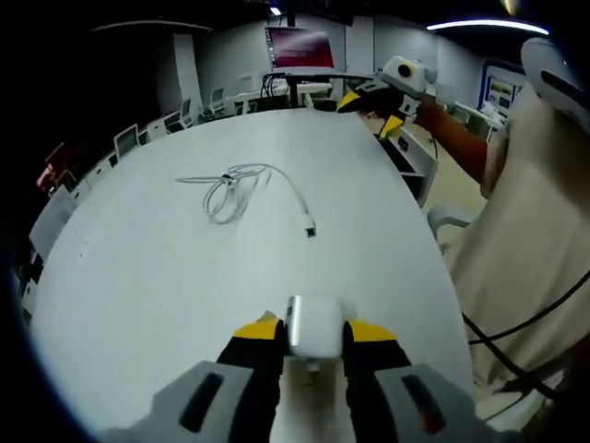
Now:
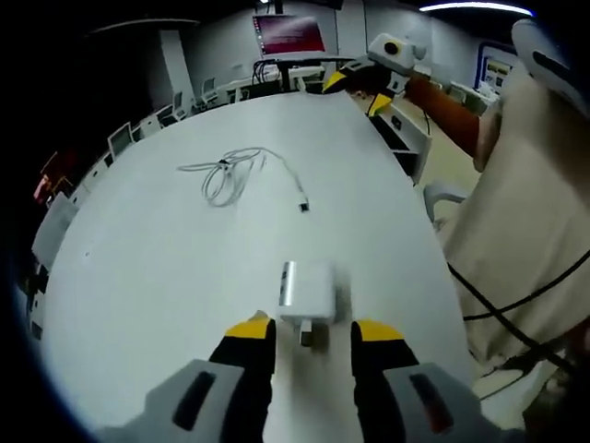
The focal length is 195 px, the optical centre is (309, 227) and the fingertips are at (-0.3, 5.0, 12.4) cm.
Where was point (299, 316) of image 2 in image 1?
[305, 356]
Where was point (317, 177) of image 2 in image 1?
[324, 199]
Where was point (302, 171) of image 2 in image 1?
[309, 191]
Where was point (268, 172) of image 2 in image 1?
[273, 190]
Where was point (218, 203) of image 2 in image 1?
[220, 220]
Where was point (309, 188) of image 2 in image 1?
[315, 210]
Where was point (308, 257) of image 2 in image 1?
[313, 286]
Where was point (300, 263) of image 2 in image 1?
[306, 296]
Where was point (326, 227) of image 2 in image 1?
[332, 252]
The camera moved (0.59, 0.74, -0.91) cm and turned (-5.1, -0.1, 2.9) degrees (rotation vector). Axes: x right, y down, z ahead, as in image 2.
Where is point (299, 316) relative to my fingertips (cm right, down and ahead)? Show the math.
Same point in image 1: (305, 356)
Lens distortion: too large to triangulate
Estimated depth: about 10.9 cm
Right of the camera: about -0.6 cm
Down from the camera: about 5.3 cm
From the fingertips = (right, down, depth) - fingertips = (-0.6, 5.3, 10.9) - (-0.3, 5.0, 12.4) = (-0.3, 0.3, -1.5) cm
Between the fingers? yes
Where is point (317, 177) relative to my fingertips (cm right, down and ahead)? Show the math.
Same point in image 1: (324, 199)
Lens distortion: small
Corrected for the turn = (324, 199) rotated by (5.1, 0.1, -2.9) degrees = (323, 180)
Parallax in x = 323 - 317 = 6 px, too small to triangulate
Estimated depth: about 23.8 cm
Right of the camera = (x - centre x) * depth / focal length = (317 - 309) * 23.8 / 195 = 1.0 cm
Down from the camera = (y - centre y) * depth / focal length = (177 - 227) * 23.8 / 195 = -6.1 cm
From the fingertips = (right, down, depth) - fingertips = (1.0, -6.1, 23.8) - (-0.3, 5.0, 12.4) = (1.3, -11.1, 11.4) cm
Between the fingers? no
